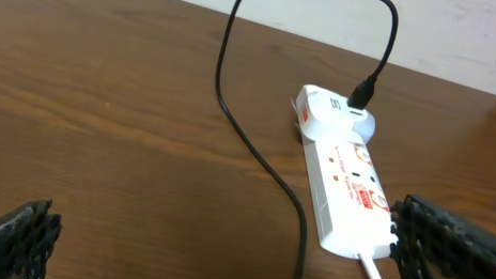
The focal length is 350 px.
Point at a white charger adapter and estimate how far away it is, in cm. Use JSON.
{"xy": [337, 126], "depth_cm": 32.3}
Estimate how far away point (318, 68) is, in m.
0.512
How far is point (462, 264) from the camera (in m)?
0.066
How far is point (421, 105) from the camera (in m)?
0.506
